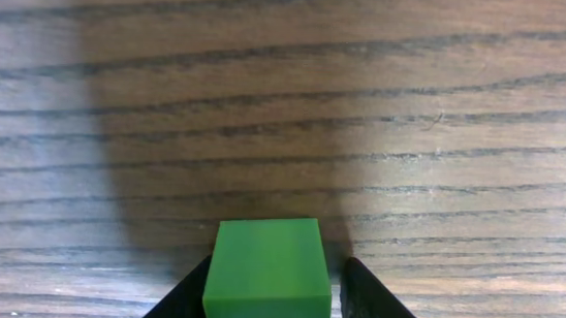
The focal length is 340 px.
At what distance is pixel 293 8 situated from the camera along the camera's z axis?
70 mm

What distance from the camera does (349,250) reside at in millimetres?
96

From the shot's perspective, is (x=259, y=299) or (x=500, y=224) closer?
(x=259, y=299)

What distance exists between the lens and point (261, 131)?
0.265ft

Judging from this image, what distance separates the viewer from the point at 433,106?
3.11 inches

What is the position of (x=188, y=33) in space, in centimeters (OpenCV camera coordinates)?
(-2.0, -2.6, 7.2)

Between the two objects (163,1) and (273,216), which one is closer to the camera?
(163,1)

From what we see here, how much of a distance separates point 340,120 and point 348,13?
0.90 inches

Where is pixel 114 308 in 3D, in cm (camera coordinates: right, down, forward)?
(-5.3, 4.7, 10.4)

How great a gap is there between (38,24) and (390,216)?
0.306 ft

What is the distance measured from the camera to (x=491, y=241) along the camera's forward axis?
96 mm

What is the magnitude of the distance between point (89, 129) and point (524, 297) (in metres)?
0.135

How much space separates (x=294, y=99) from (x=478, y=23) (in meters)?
0.042

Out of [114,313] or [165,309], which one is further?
[114,313]

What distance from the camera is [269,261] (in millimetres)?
80

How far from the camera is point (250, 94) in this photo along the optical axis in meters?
0.077

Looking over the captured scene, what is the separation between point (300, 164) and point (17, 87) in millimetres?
67

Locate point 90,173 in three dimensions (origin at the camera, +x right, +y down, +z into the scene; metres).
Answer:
(-0.048, 0.004, 0.084)

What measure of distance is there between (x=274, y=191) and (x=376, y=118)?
0.031 meters

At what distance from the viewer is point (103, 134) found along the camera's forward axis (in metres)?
0.080

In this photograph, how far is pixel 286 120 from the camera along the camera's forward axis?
80 mm
